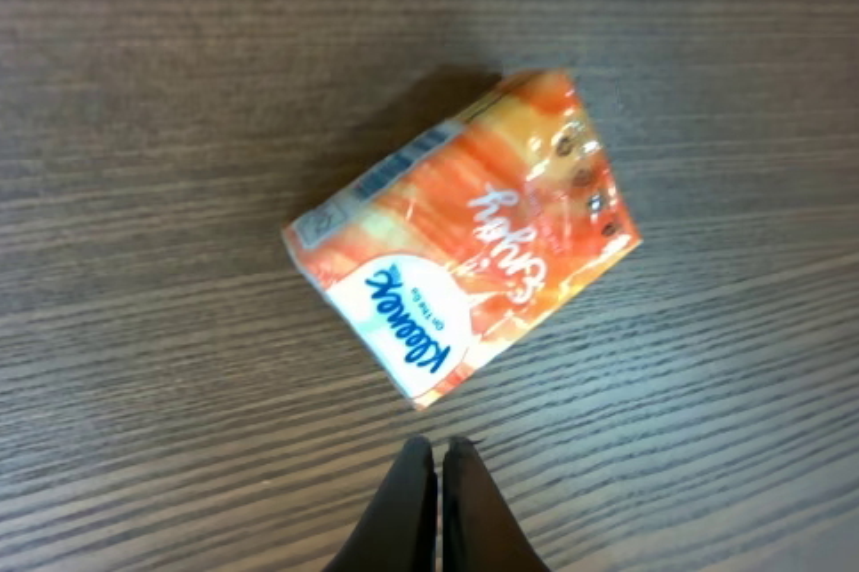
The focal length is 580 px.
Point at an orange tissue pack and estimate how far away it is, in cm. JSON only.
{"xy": [463, 237], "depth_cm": 13.1}
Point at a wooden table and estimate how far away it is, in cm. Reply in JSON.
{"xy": [88, 93], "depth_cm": 12.3}
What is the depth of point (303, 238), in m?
0.130
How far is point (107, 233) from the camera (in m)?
0.131
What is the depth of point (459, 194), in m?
0.128
